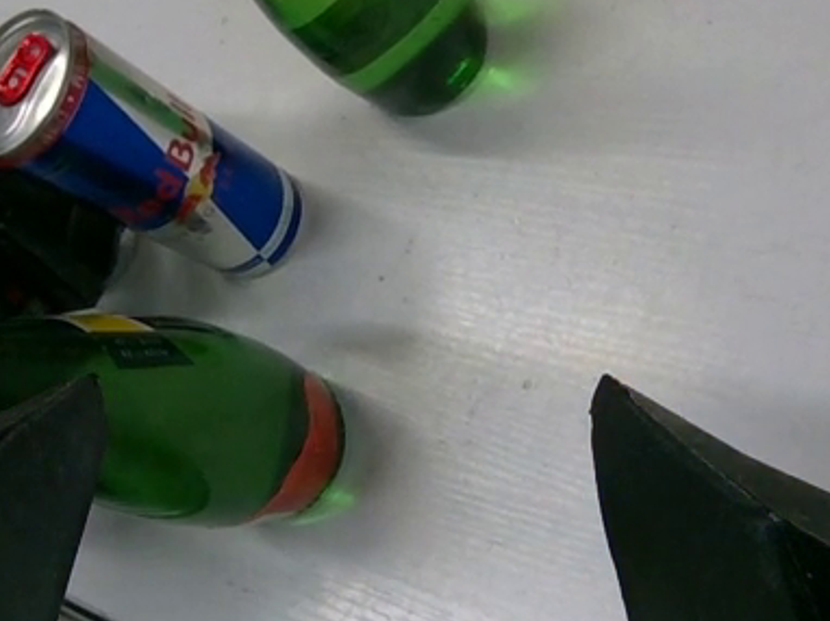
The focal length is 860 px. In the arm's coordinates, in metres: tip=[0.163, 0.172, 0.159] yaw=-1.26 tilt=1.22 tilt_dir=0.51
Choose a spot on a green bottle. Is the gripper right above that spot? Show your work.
Green bottle: at (222, 431)
Spot straight below the gripper: (595, 476)
Error right in the picture ≈ -0.090 m
Error up in the picture ≈ 0.011 m
Picture right, in the arm's axes = (cos(yaw), sin(yaw)) = (cos(-1.26), sin(-1.26)) = (0.306, -0.952)
Picture up, in the arm's axes = (-sin(yaw), cos(yaw)) = (0.952, 0.306)
Move = error right × picture right + error up × picture up = -0.090 × (0.306, -0.952) + 0.011 × (0.952, 0.306) = (-0.017, 0.089) m
New position = tip + move = (0.163, 0.172) + (-0.017, 0.089) = (0.146, 0.261) m
Length of the move = √((-0.017)² + 0.089²) = 0.091 m
Lined up (within 0.02 m)? 0.091 ≥ 0.02, so no
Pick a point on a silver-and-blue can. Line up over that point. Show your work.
Silver-and-blue can: at (55, 107)
Spot straight below the gripper: (595, 476)
Error right in the picture ≈ -0.117 m
Error up in the picture ≈ 0.103 m
Picture right, in the arm's axes = (cos(yaw), sin(yaw)) = (cos(-1.26), sin(-1.26)) = (0.306, -0.952)
Picture up, in the arm's axes = (-sin(yaw), cos(yaw)) = (0.952, 0.306)
Move = error right × picture right + error up × picture up = -0.117 × (0.306, -0.952) + 0.103 × (0.952, 0.306) = (0.062, 0.143) m
New position = tip + move = (0.163, 0.172) + (0.062, 0.143) = (0.225, 0.315) m
Length of the move = √(0.062² + 0.143²) = 0.156 m
Lined up before the move (within 0.02 m)? 0.156 ≥ 0.02, so no
